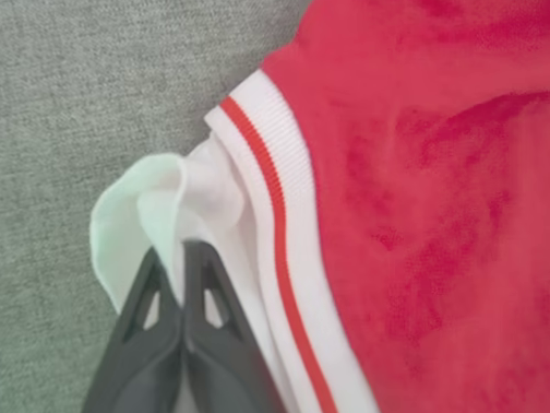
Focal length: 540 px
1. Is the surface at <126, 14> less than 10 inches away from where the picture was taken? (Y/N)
Y
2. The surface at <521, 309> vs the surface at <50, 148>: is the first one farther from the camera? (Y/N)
Y
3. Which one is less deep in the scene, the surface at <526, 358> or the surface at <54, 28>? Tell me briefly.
The surface at <54, 28> is nearer.
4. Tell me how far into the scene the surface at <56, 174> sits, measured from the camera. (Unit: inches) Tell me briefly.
Close to 5.3 inches.
